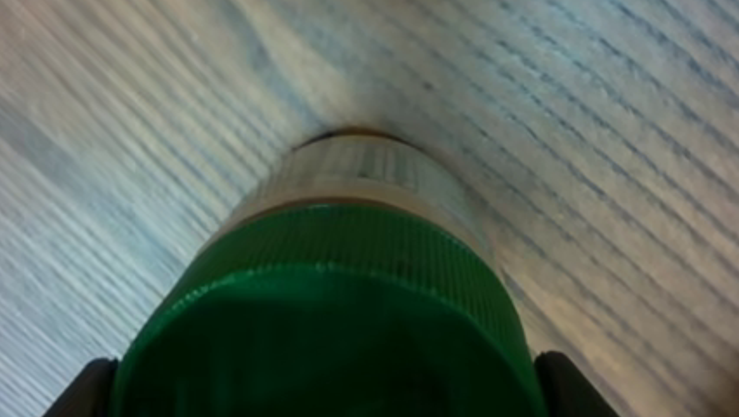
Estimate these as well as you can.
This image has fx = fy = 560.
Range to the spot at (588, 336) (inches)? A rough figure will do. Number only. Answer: 7
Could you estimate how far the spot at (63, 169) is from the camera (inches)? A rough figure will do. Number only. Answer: 6
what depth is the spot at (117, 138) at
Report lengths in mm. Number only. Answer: 157
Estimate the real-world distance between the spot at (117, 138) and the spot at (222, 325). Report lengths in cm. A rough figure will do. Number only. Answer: 11
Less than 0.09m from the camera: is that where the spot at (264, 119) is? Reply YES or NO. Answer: NO
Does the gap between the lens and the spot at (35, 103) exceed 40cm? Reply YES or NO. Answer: NO
